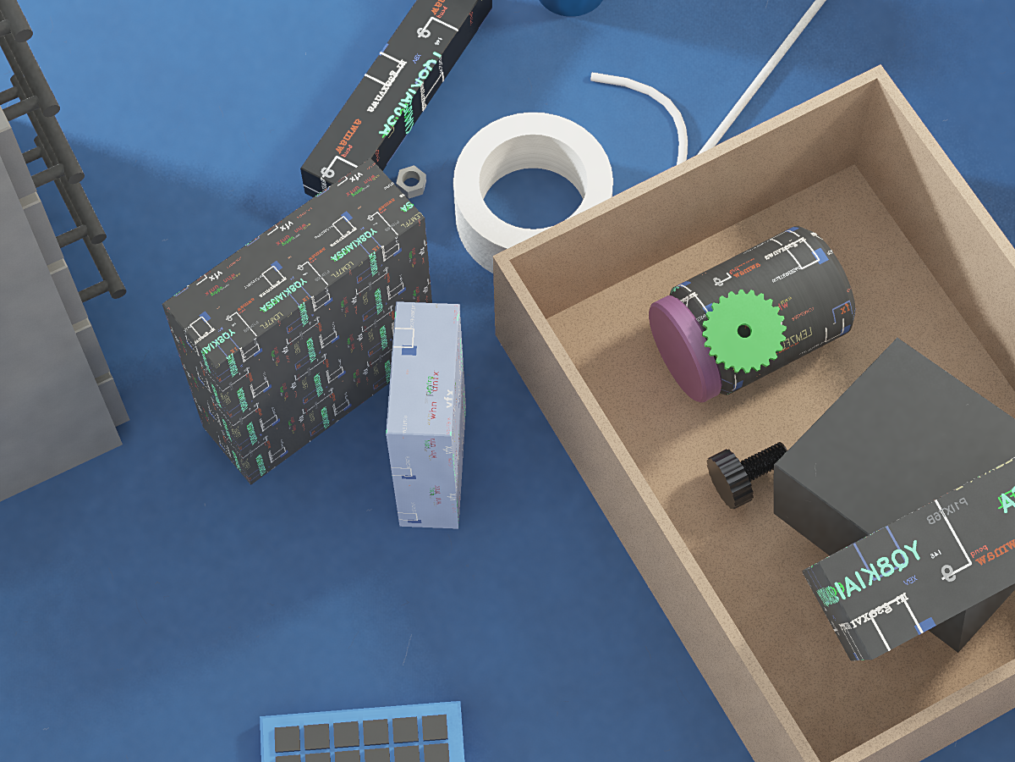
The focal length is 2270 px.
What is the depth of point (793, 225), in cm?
162.3
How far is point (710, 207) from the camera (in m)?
1.58
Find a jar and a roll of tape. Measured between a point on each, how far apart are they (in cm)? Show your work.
Jar: at (772, 273), depth ≈ 151.5 cm
Roll of tape: at (518, 152), depth ≈ 162.4 cm
Difference across the image ≈ 19.2 cm
Depth difference = 162.4 - 151.5 = 10.9 cm
Straight-line distance = √(difference across the image² + depth difference²) = √(19.2² + 10.9²) = 22.1 cm
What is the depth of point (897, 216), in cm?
161.4
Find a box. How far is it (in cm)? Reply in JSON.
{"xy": [301, 319], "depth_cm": 140.3}
